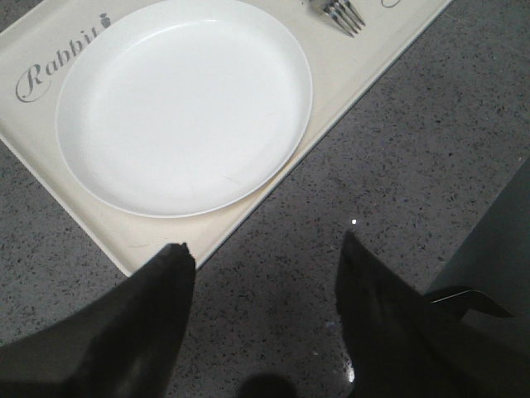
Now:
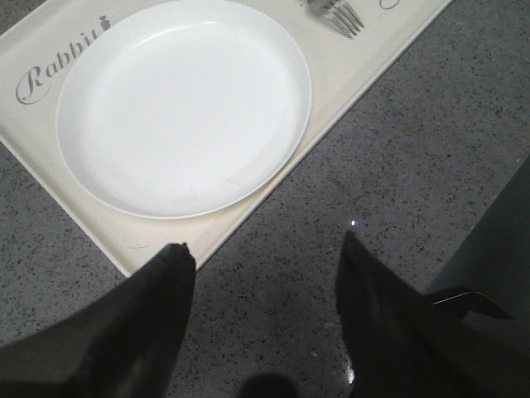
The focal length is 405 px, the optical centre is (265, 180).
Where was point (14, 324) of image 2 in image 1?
[14, 323]
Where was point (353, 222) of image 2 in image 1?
[354, 221]
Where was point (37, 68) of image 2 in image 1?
[37, 66]
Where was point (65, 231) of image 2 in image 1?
[64, 230]
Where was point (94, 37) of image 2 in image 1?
[95, 35]
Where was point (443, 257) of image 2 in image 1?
[444, 256]
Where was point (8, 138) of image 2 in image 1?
[8, 137]
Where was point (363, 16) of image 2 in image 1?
[364, 14]
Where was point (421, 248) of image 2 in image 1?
[423, 247]
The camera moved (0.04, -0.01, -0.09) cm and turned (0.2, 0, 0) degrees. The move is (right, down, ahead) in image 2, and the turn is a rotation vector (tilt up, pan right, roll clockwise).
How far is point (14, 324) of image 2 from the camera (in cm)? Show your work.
In image 1: (14, 323)
Lens distortion: small
Without the rotation = (14, 323) rotated by (-0.2, 0, 0) degrees = (14, 325)
Disparity in y = 325 - 324 = 1 px, too small to triangulate
Depth ≈ 25.9 cm
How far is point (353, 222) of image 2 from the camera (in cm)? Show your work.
In image 1: (354, 221)
Lens distortion: small
Without the rotation = (354, 221) rotated by (-0.2, 0, 0) degrees = (354, 222)
Disparity in x = 354 - 353 = 1 px, too small to triangulate
Depth ≈ 26.4 cm
